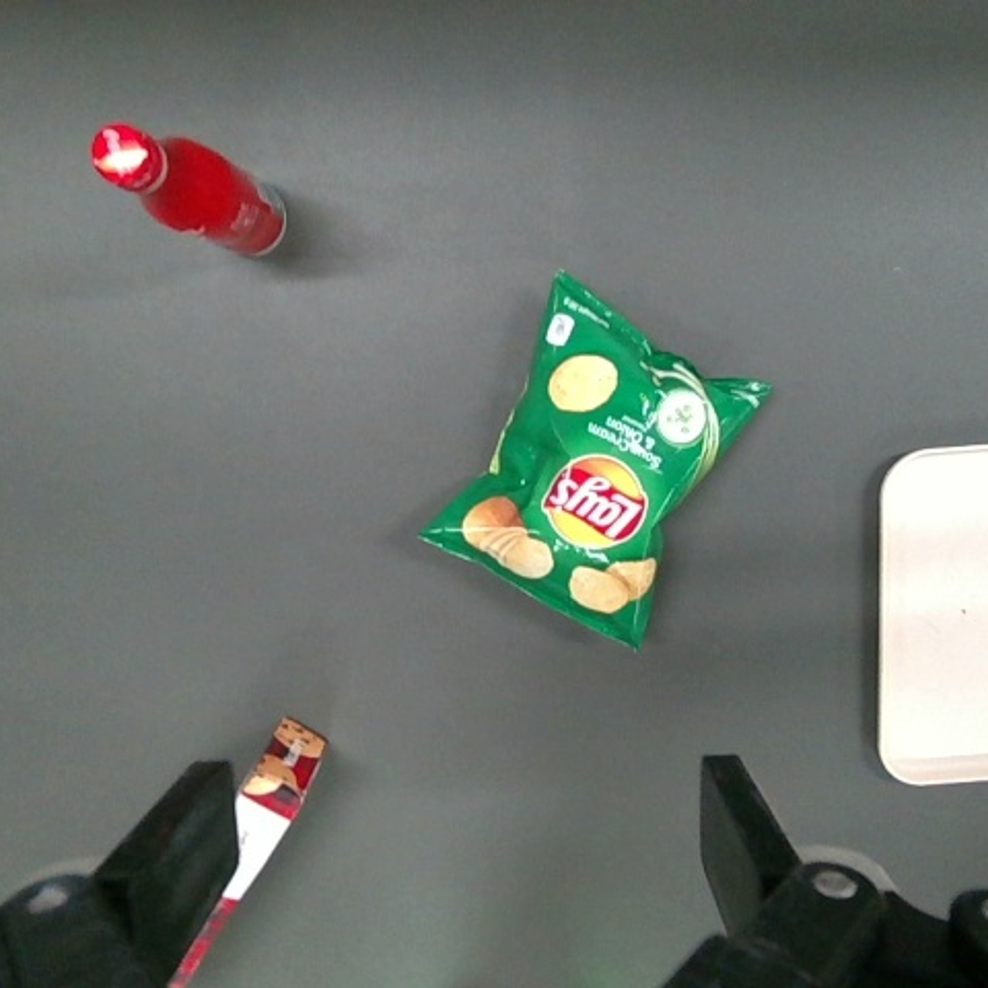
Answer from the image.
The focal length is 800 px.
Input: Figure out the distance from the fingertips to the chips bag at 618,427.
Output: The fingertips are 0.363 m from the chips bag at 618,427.
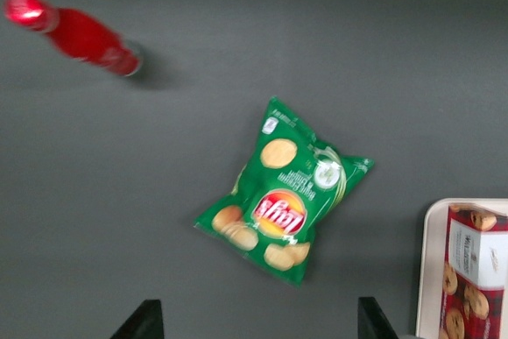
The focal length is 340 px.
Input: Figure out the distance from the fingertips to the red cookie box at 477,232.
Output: The fingertips are 0.374 m from the red cookie box at 477,232.
